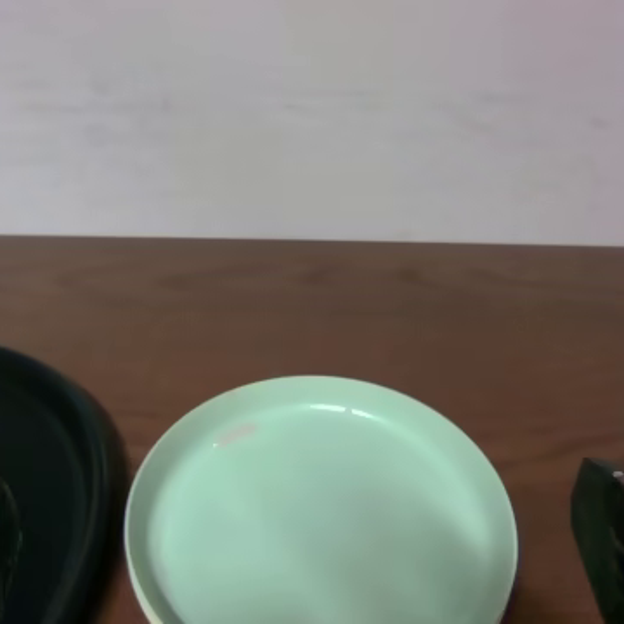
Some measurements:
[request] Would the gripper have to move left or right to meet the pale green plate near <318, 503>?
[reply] Right.
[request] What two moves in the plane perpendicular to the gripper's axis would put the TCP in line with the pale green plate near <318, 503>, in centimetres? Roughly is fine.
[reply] Right by 2 centimetres and down by 14 centimetres.
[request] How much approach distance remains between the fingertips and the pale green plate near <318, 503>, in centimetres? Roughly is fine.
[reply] 16 centimetres.
